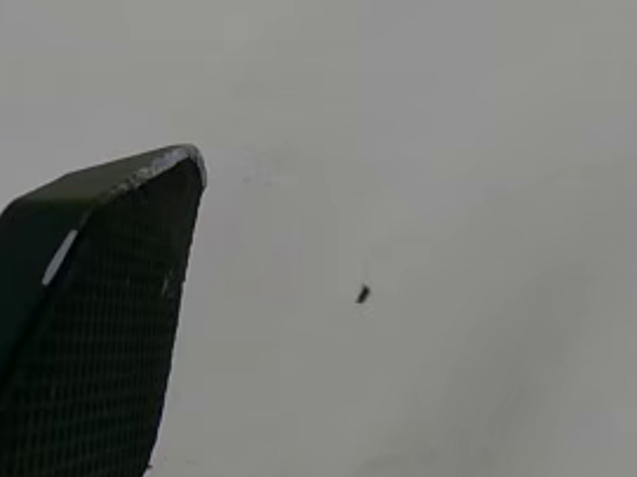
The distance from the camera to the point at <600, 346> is 6.8 in.
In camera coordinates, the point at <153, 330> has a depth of 3.6 in.
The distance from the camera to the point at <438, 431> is 6.8 in.
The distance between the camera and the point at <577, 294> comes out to 7.1 in.
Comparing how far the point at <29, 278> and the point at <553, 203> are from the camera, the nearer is the point at <29, 278>.
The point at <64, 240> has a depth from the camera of 2.9 in.
